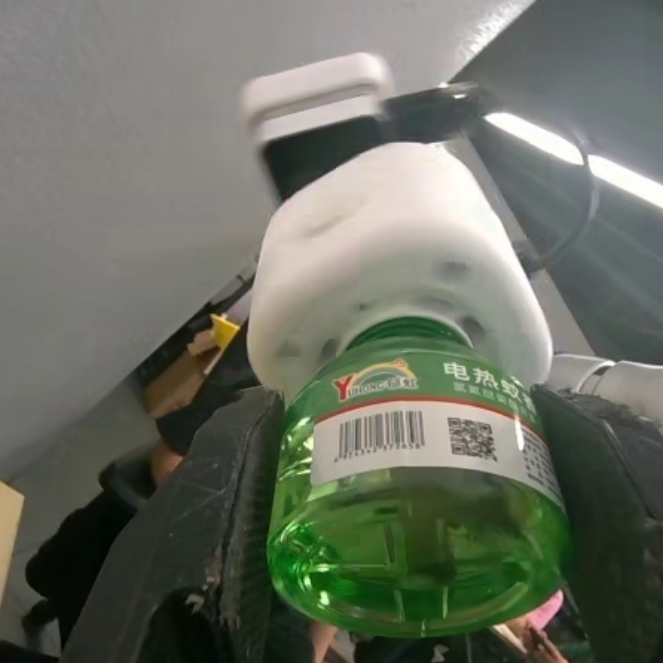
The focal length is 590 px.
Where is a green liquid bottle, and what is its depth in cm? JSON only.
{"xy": [421, 524], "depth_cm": 7.2}
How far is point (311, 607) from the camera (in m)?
0.08
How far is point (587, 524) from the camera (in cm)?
7.6
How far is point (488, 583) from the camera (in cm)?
8.2
